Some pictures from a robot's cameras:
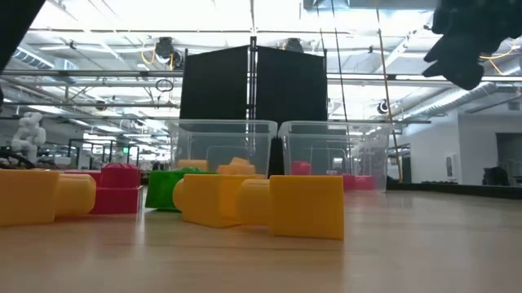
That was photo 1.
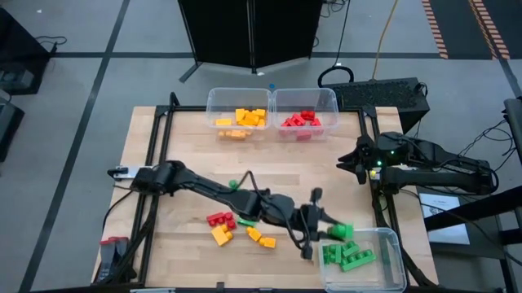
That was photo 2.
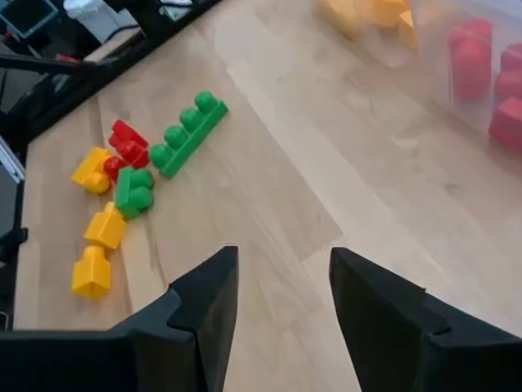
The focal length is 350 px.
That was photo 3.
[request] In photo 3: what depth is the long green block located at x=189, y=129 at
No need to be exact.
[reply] approximately 469mm
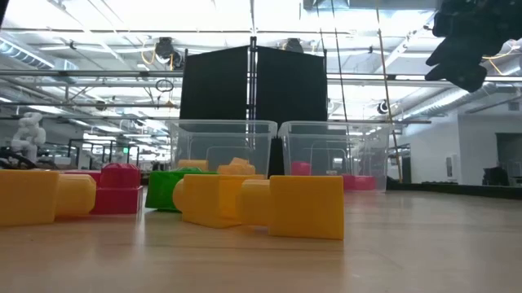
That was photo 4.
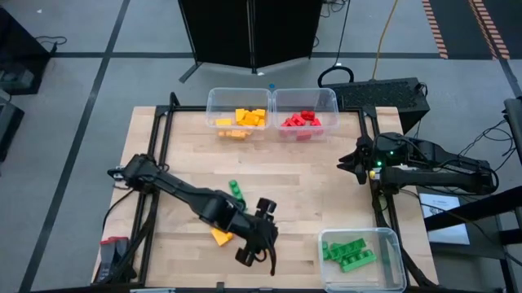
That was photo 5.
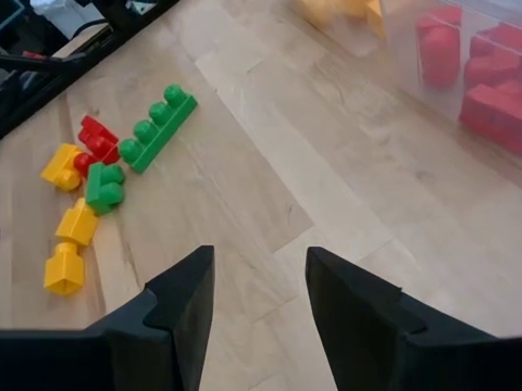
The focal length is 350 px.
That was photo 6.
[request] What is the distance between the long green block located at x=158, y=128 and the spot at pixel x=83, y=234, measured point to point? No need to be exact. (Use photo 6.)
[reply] approximately 166mm
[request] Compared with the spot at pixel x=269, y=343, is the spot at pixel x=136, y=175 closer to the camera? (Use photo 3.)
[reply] no
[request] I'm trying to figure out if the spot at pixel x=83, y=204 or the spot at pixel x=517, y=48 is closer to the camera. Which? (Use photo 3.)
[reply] the spot at pixel x=517, y=48
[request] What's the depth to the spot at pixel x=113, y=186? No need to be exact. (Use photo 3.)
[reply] approximately 507mm
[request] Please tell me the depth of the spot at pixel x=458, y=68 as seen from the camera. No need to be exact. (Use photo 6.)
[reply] approximately 274mm
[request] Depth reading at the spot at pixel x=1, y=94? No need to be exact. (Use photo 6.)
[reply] approximately 704mm
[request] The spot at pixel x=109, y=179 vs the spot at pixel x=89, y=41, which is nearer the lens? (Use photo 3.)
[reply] the spot at pixel x=109, y=179
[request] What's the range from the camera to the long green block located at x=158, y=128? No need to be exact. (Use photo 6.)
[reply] approximately 458mm
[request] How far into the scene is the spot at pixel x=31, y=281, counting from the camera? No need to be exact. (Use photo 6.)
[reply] approximately 437mm
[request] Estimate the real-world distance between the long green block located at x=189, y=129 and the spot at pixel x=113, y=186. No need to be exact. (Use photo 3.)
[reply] approximately 146mm
